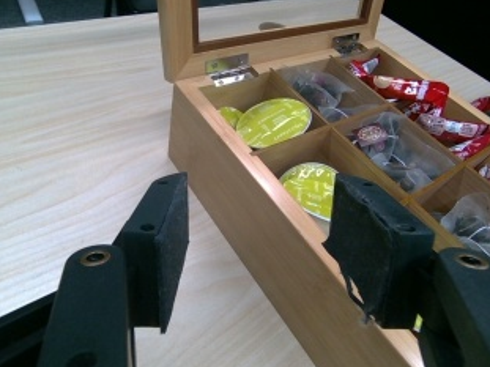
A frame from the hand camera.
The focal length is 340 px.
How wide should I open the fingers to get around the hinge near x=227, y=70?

2.0 centimeters

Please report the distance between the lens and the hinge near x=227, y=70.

25.6 centimeters

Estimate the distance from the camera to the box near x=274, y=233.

19.4 centimeters

